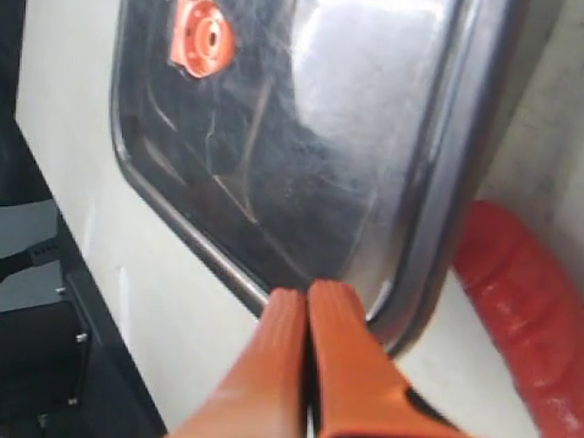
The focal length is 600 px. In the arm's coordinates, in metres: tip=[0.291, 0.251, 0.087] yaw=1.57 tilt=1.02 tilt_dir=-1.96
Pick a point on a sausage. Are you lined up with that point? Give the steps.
Sausage: pixel (552, 343)
Going straight down, the gripper lands at: (556, 293)
Offset right in the picture ≈ 0.001 m
Offset up in the picture ≈ -0.013 m
Picture right, in the arm's axes = (cos(yaw), sin(yaw)) = (cos(1.57), sin(1.57)) = (0.001, 1.000)
Picture up, in the arm's axes = (-sin(yaw), cos(yaw)) = (-1.000, 0.001)
Move = offset right × picture right + offset up × picture up = 0.001 × (0.001, 1.000) + (-0.013) × (-1.000, 0.001) = (0.013, 0.001) m
Target = tip + move = (0.291, 0.251) + (0.013, 0.001) = (0.304, 0.252) m
Length of the move = √(0.013² + 0.001²) = 0.013 m
Lined up (within 0.02 m)? 0.013 < 0.02, so yes
